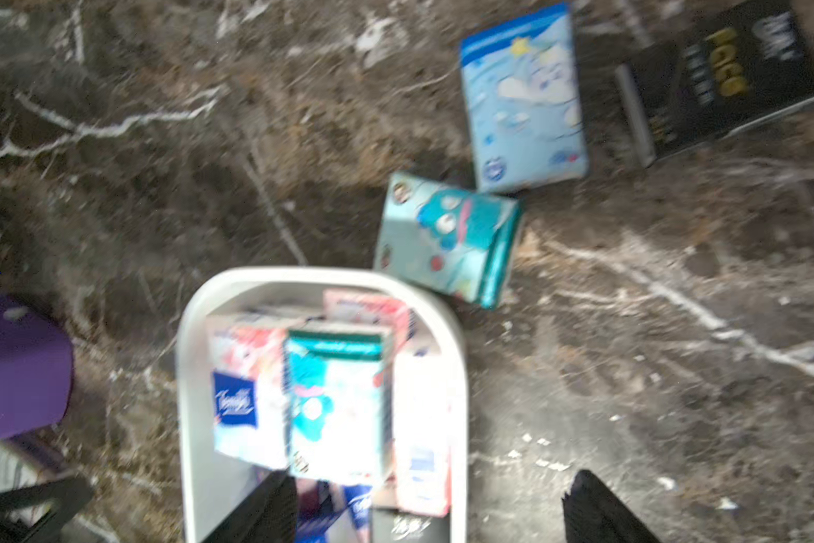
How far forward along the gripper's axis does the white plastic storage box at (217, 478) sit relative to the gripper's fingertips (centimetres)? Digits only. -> 7.5
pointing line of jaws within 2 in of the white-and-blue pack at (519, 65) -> no
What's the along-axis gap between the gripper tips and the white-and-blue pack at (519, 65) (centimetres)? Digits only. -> 13.3
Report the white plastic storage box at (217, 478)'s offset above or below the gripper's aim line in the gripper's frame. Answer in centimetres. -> 10.4 down
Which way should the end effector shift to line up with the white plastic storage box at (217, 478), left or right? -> left
